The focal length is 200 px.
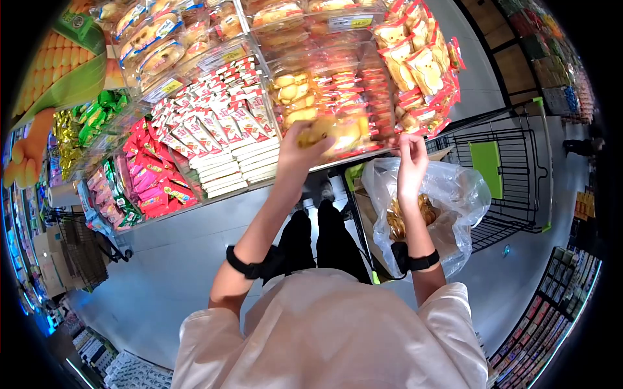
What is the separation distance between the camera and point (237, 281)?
28.5cm

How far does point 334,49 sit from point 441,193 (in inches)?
18.82

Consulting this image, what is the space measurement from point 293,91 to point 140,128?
352mm

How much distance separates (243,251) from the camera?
284mm

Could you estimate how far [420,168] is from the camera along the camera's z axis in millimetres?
287

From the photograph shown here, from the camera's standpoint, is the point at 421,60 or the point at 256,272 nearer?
the point at 421,60

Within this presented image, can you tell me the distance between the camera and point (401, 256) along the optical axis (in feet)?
1.158

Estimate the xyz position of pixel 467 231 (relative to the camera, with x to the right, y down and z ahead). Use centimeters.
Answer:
(51.5, 11.3, 47.5)

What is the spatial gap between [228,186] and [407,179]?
38.1 centimetres

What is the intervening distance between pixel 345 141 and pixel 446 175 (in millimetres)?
391

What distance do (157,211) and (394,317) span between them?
23.45 inches

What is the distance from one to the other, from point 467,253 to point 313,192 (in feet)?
3.308

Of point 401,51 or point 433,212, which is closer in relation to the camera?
point 401,51

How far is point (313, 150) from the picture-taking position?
278 millimetres

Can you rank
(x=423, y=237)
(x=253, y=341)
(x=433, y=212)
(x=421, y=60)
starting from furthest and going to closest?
(x=433, y=212) → (x=423, y=237) → (x=421, y=60) → (x=253, y=341)

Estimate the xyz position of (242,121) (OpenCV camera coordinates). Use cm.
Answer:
(-11.2, -13.0, 32.2)

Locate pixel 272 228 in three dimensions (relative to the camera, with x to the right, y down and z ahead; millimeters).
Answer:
(-51, 50, 294)

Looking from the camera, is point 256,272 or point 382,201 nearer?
point 256,272

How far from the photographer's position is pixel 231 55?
0.810ft

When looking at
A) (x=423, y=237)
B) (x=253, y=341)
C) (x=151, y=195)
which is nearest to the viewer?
(x=253, y=341)

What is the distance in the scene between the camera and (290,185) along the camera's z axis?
28.0 cm

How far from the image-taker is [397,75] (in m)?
0.249

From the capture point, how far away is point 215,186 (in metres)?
0.448
